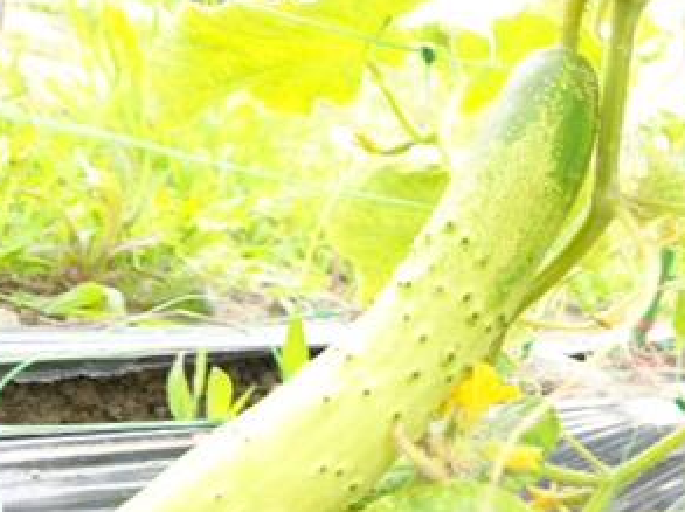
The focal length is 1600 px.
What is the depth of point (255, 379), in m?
0.832
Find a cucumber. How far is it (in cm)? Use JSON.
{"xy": [377, 361], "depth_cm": 49.3}
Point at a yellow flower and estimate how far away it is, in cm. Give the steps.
Pixel: (480, 393)
Opposite edges: (440, 414), (513, 384)
Size in the image = sqrt((513 - 440)**2 + (414 - 384)**2) = 79 px
True size ~ 2.5 cm
Distance from the camera = focal length * true size / size in the image = 1600 * 2.5 / 79 = 50.6 cm
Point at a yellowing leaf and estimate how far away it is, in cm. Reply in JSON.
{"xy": [284, 45], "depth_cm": 62.9}
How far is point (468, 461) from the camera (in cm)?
51.7
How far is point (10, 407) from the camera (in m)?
0.728
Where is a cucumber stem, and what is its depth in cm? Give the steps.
Pixel: (602, 150)
Opposite edges: (529, 305), (637, 1)
Size in the image = sqrt((637 - 529)**2 + (305 - 1)**2) = 323 px
True size ~ 10.8 cm
Distance from the camera = focal length * true size / size in the image = 1600 * 10.8 / 323 = 53.5 cm
